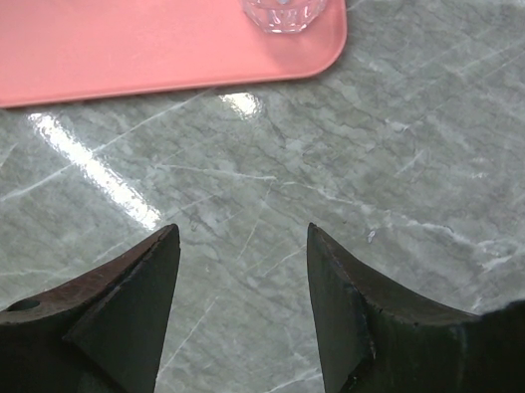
(1) The distance from the gripper fingertips to the salmon-pink tray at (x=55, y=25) is what?
a: 271 millimeters
b: 411 millimeters
Solution: a
